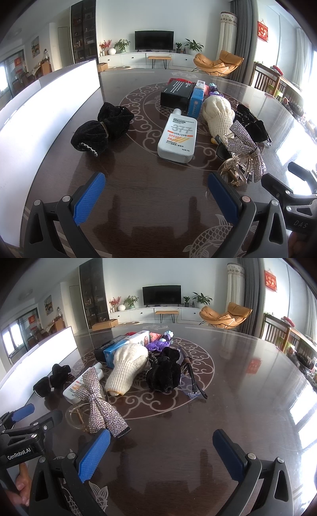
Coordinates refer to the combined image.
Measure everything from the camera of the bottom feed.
What's the depth to the black scrunchie @ (164,373) (cm)?
16.5 centimeters
depth of the rhinestone bow @ (98,405)
[cm]
12.0 centimeters
What's the camera's distance to point (114,312) (cm)?
259.8 centimeters
From where this photo was taken, how far away is point (138,404) (cm)?
18.5 centimeters
is point (91,414) nearer to camera compared to point (146,293)
(yes/no)
yes
Give me the depth of point (107,295). [cm]
221.8 centimeters
